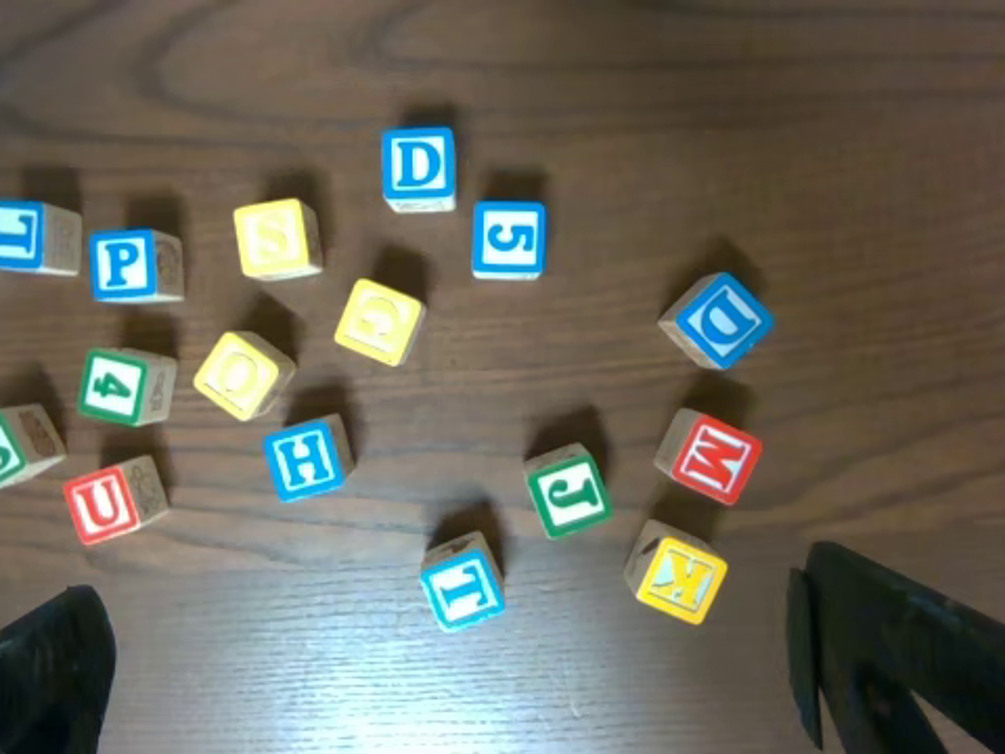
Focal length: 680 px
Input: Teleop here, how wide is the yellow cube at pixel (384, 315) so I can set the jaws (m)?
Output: Roughly 0.032 m.
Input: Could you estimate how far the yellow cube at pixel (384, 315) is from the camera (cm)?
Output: Roughly 29.4 cm.
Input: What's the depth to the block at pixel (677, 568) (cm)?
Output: Roughly 28.8 cm.
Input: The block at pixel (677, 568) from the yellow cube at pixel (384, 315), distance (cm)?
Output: Roughly 16.5 cm.
